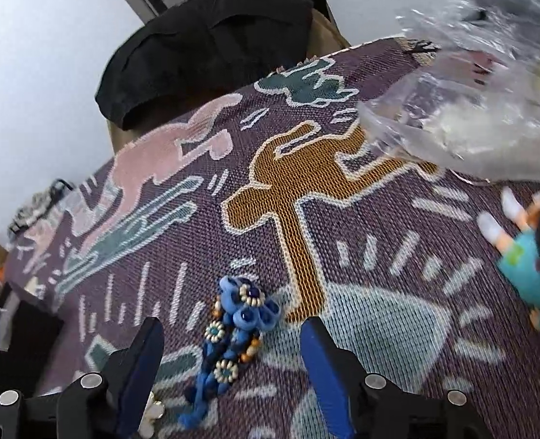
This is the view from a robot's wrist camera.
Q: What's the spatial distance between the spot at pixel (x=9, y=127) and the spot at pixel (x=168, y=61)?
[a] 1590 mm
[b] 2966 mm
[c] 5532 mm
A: [a]
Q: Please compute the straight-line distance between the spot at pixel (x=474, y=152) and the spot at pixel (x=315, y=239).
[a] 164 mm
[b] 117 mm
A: [b]
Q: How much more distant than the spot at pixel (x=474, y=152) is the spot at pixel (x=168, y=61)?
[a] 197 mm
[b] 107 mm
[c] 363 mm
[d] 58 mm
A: [c]
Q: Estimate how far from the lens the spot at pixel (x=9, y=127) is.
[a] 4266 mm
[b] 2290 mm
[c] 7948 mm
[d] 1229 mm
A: [d]
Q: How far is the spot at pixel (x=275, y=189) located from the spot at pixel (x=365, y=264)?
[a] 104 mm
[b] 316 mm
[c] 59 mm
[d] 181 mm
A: [a]
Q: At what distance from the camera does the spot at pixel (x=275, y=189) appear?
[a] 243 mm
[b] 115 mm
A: [a]
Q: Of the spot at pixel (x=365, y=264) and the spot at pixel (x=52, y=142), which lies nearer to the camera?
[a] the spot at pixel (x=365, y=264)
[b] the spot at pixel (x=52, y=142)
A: [a]
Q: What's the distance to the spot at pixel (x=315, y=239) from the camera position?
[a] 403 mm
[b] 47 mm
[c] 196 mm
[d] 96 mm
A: [c]
